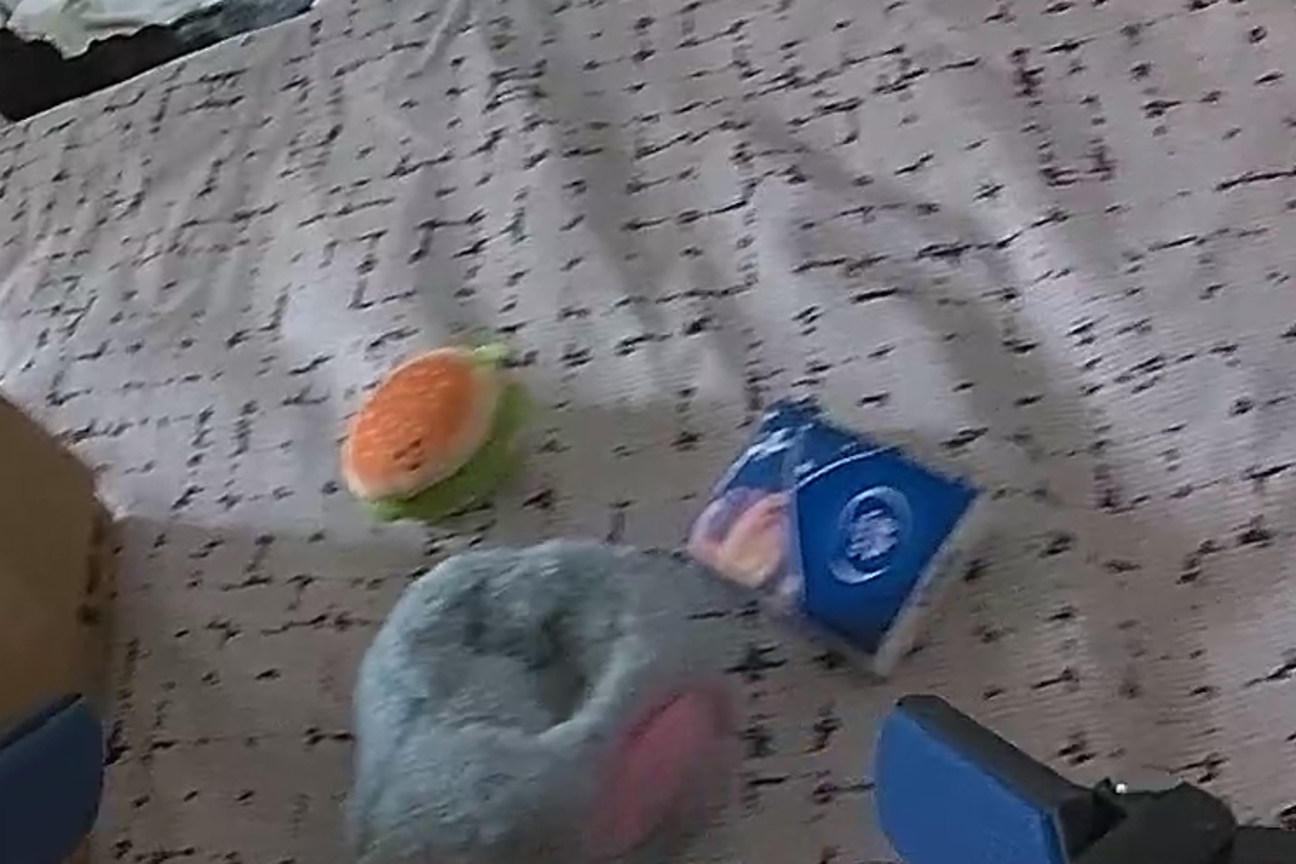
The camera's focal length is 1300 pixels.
Not the length, the width: how wide is the burger plush? Round it.

0.06 m

Identify whichever of the blue tissue pack and the burger plush lies farther from the camera.

the burger plush

